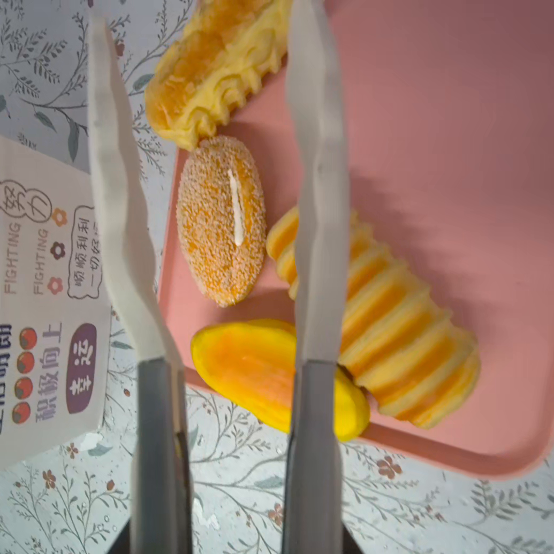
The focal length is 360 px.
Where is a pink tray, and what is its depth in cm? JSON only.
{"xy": [491, 90], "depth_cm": 21.1}
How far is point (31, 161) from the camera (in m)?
0.245
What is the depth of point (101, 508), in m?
0.339
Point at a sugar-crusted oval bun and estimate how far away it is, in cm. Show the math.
Location: (219, 208)
Endpoints: (177, 224), (264, 218)
Size in pixels = √((264 - 177)² + (224 - 218)²) = 87 px
True size ≈ 5.8 cm
Depth = focal length × true size / size in pixels = 360 × 5.8 / 87 = 24.0 cm
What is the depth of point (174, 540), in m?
0.062
